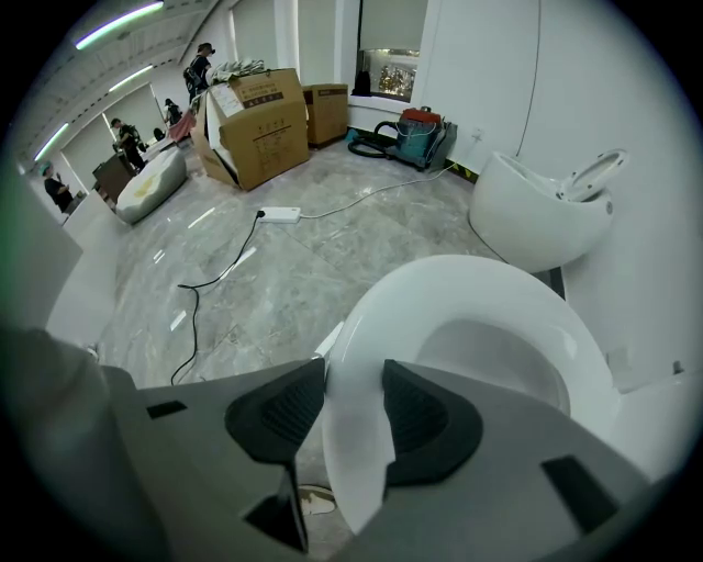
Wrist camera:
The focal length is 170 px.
closest to lens, the spot at (x=346, y=216) or the spot at (x=402, y=186) - The spot at (x=346, y=216)
the spot at (x=358, y=139) z distance from camera - 126.8cm
nearer item, the spot at (x=454, y=254) vs the vacuum at (x=415, y=136) - The spot at (x=454, y=254)
the spot at (x=321, y=152) to the spot at (x=346, y=216) dist - 95.0cm
